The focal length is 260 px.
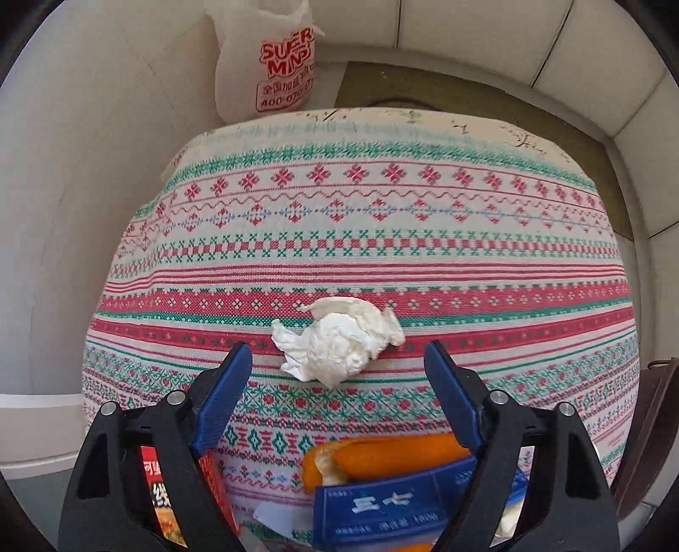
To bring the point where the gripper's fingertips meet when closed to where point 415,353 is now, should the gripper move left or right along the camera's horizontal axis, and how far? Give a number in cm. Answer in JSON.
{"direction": "right", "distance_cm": 4.6}

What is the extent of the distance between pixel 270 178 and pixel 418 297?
14.2 centimetres

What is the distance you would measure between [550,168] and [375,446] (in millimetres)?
287

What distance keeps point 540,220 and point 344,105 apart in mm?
550

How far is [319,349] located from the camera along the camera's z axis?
138 mm

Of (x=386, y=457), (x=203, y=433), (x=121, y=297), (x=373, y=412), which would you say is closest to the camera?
(x=203, y=433)

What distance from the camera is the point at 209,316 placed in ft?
0.547

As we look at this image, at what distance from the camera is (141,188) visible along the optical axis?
1.127ft

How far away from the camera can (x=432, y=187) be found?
0.590 ft

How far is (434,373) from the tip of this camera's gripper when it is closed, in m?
0.049

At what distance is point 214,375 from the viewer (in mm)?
85

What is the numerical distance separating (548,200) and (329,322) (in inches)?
8.59

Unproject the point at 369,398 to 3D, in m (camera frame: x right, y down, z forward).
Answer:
(0.019, 0.074, 0.147)

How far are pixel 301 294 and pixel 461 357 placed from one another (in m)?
0.111

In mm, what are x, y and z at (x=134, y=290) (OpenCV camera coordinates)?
(-188, 12, 187)

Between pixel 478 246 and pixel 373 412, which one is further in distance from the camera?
pixel 478 246

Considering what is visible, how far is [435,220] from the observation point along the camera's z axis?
0.173 m

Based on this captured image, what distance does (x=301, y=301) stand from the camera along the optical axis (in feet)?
0.542

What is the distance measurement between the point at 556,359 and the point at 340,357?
16.6 cm

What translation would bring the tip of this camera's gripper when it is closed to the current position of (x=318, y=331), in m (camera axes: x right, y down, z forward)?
(-0.013, -0.006, 0.012)

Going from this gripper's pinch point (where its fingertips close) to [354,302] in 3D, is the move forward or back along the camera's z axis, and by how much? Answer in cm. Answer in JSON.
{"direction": "forward", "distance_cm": 2.3}

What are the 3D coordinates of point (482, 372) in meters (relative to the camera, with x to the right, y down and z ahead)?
(0.094, 0.062, 0.145)

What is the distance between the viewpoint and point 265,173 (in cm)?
19.3

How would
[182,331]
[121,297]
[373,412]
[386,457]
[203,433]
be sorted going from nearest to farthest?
[203,433] → [386,457] → [373,412] → [182,331] → [121,297]

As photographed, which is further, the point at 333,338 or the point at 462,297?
the point at 462,297

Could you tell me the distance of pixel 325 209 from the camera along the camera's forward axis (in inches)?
7.10
